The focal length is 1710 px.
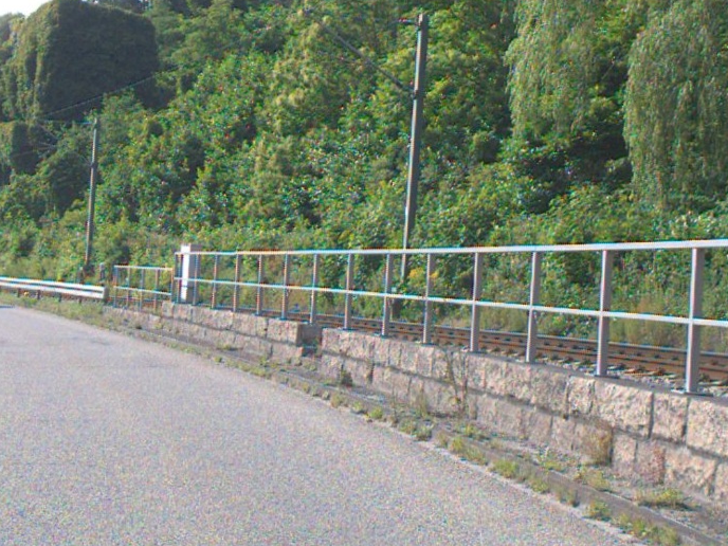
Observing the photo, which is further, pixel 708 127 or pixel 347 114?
pixel 347 114

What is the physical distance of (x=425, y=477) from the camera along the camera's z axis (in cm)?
1292

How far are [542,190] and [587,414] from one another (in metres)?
29.6

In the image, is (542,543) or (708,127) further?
(708,127)

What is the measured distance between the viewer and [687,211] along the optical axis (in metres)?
35.9

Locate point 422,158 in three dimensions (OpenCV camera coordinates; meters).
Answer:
(1.84, -3.44, 54.14)

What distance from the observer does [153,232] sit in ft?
234

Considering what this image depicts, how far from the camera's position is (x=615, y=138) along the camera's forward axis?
4183 cm

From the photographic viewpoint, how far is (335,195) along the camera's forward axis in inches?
2326

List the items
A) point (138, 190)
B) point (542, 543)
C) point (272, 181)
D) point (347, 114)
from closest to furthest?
point (542, 543) < point (347, 114) < point (272, 181) < point (138, 190)

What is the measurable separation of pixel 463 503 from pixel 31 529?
302cm

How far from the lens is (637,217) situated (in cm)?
3632

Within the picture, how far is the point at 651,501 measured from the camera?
10.9 metres

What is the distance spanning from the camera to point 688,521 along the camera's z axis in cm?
1021

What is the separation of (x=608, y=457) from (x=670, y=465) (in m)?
1.18

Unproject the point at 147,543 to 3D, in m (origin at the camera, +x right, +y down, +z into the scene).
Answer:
(-1.24, 1.47, 9.71)

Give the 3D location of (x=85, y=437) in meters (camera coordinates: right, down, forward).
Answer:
(-2.54, 1.43, 15.43)

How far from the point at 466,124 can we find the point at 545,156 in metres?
9.94

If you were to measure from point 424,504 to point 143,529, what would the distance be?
216cm

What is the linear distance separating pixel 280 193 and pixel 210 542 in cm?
5424

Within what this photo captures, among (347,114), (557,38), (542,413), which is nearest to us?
(542,413)

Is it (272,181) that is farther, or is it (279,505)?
(272,181)

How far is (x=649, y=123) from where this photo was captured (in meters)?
36.1
